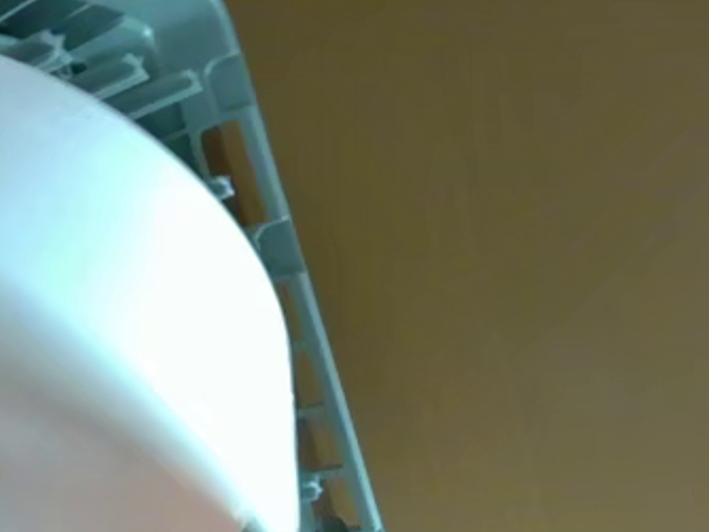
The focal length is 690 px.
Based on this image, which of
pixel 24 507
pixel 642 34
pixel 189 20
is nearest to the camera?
pixel 24 507

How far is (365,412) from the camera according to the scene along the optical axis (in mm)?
569

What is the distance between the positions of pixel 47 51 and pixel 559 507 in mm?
474

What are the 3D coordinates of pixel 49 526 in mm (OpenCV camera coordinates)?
(-61, 52, 130)

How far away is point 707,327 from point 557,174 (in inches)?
5.88

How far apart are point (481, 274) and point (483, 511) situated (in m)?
0.190

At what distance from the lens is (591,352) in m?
0.526

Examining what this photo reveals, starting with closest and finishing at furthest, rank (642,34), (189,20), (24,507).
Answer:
(24,507), (189,20), (642,34)

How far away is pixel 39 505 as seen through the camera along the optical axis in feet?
0.426

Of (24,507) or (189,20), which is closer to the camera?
(24,507)

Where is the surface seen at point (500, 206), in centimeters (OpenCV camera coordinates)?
(10.9, -4.4, 53.7)

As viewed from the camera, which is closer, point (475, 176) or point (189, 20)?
point (189, 20)

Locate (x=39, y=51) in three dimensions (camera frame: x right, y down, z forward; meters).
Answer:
(-0.140, -0.095, 0.294)

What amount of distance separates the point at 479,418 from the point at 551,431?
0.176ft

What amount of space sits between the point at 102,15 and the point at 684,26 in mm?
394

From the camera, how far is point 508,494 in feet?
1.796

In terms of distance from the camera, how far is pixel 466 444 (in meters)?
0.552

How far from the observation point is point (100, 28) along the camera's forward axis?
33.9cm

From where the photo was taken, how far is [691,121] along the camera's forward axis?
19.94 inches

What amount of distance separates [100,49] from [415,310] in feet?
1.029

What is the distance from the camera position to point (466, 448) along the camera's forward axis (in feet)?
1.813

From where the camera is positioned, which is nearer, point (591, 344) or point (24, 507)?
point (24, 507)

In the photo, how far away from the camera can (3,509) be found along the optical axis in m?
0.131
